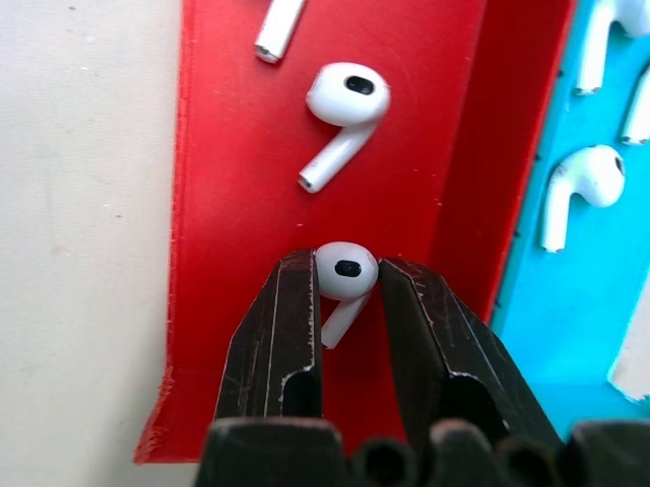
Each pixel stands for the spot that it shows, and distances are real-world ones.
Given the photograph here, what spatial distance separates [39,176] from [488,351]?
0.101 metres

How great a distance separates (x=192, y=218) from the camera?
9.7 cm

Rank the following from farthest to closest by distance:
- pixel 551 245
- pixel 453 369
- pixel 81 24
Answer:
1. pixel 551 245
2. pixel 81 24
3. pixel 453 369

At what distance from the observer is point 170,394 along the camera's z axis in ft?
0.326

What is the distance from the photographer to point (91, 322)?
0.101 m

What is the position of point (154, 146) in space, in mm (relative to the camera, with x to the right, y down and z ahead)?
(-39, -22, 93)

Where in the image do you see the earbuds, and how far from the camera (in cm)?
(343,272), 8.8 cm

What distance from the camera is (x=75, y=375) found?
10.4 cm

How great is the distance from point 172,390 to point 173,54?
8.0 cm

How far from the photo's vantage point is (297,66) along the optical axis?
9.2 cm

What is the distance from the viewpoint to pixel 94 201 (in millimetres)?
94

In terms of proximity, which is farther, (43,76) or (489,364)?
(43,76)

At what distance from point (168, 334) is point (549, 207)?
0.349 feet

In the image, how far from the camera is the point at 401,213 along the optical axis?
0.345 feet

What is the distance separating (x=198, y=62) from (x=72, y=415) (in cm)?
9.6

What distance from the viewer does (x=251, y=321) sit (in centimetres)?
6.9

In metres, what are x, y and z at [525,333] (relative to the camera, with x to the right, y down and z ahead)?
(0.062, 0.028, 0.121)

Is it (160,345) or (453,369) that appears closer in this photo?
(453,369)
